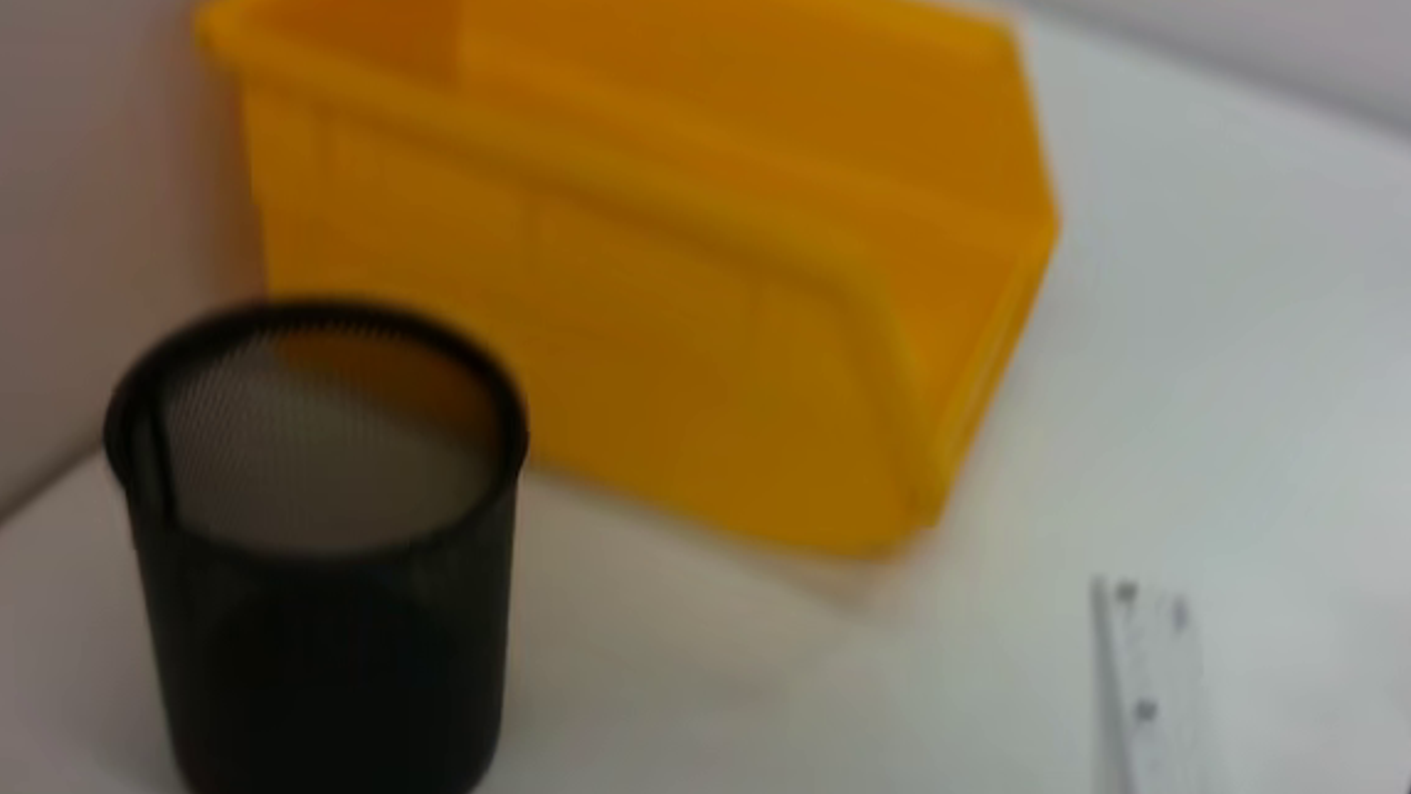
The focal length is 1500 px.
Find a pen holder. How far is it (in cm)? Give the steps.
Pixel: (329, 573)
Endpoints: (141, 574), (509, 574)
Apparent size = 509 - 141 = 368 px
True size ~ 7.4 cm
Distance from the camera = focal length * true size / apparent size = 1500 * 7.4 / 368 = 30.2 cm
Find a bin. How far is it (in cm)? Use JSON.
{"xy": [649, 240], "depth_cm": 37.7}
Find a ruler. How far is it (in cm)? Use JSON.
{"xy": [1155, 758], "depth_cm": 40.4}
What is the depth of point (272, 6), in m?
0.399
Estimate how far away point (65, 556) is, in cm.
40.7
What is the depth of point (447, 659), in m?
0.326
